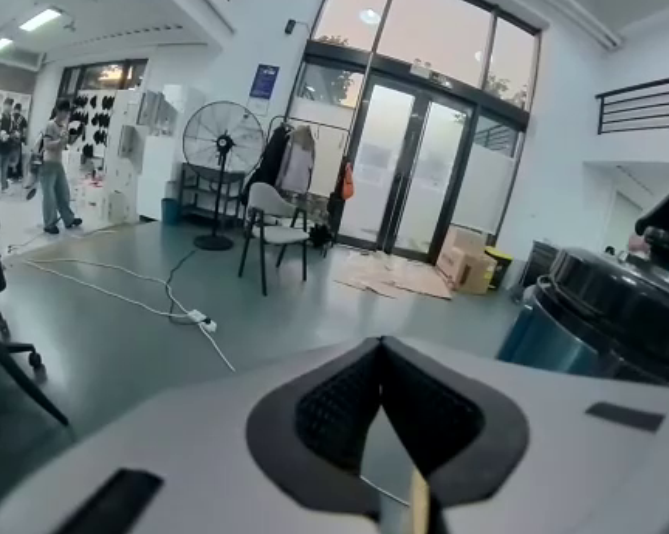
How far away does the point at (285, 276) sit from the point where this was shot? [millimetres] Approx. 2195 mm.
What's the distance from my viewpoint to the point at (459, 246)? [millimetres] Approx. 2741 mm.
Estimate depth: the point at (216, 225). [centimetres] Approx. 242.5 cm.
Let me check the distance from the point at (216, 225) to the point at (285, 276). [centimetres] Approx. 99.9 cm.
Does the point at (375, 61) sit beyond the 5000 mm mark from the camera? No.
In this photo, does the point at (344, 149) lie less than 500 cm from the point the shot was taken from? Yes.
